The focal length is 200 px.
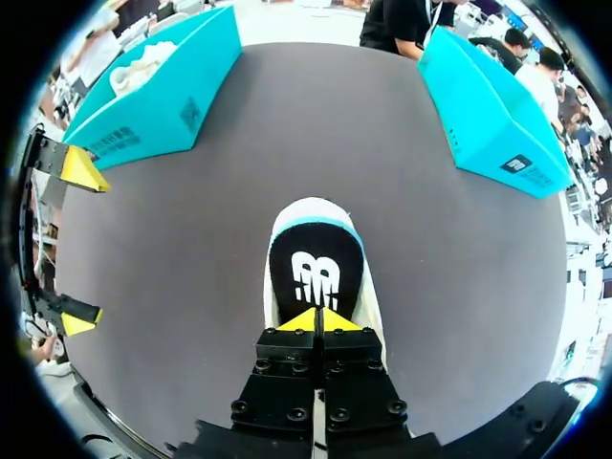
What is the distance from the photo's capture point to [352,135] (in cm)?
25.3

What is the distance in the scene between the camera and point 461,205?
0.813ft

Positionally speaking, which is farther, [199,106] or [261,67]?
[261,67]

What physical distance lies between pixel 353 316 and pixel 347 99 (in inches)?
11.94

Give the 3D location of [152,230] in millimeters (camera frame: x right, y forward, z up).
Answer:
(-235, 211, 6)

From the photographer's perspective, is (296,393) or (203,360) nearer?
(296,393)

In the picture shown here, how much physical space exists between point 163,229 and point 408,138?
0.378m

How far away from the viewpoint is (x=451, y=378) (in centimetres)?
19.9

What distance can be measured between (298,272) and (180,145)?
0.268 metres

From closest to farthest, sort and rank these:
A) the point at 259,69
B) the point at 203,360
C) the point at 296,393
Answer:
the point at 296,393
the point at 203,360
the point at 259,69

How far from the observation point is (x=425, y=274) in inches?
8.88

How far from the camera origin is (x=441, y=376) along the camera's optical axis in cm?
20.0

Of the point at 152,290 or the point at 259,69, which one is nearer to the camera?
the point at 152,290

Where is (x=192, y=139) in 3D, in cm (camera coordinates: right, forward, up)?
(-18.6, 22.7, 14.1)

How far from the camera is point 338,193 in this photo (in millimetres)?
236

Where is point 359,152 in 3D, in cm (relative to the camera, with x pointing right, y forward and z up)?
(5.2, 24.8, 11.0)

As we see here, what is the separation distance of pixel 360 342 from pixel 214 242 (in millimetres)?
203

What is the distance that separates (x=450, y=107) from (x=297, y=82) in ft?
0.878

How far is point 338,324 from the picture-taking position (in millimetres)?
92

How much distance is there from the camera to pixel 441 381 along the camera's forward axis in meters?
0.198

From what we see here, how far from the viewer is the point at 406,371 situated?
20.1 centimetres

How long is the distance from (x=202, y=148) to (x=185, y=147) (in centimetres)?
3.0

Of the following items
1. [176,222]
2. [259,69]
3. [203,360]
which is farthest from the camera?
[259,69]
